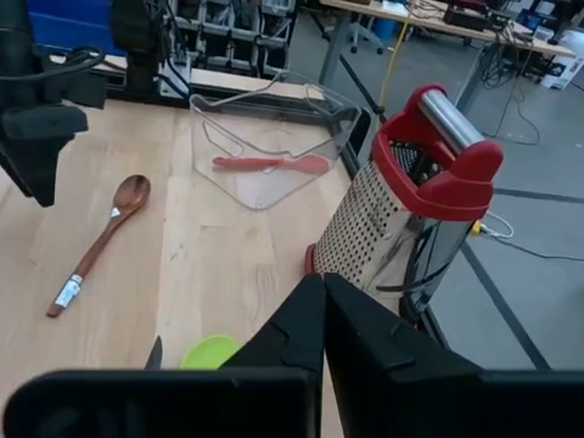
Between the spot at pixel (241, 59) and the spot at pixel (0, 316), the one that comes first in depth is the spot at pixel (0, 316).
Between the spot at pixel (140, 403) and the spot at pixel (381, 159), the one that comes first in depth is the spot at pixel (140, 403).
Between the spot at pixel (332, 415) and the spot at pixel (411, 78), the one that comes first in depth is the spot at pixel (332, 415).
distance from the spot at pixel (262, 102) to the spot at pixel (140, 403) is roughly 80.1 cm
The distance from the camera to the spot at pixel (262, 102) is 79.5 cm.
A string stretched from the spot at pixel (0, 316) to the spot at pixel (241, 59) would measure 224.3 cm.
The spot at pixel (332, 415) and the spot at pixel (381, 159) sit about 24.6 cm from each other.
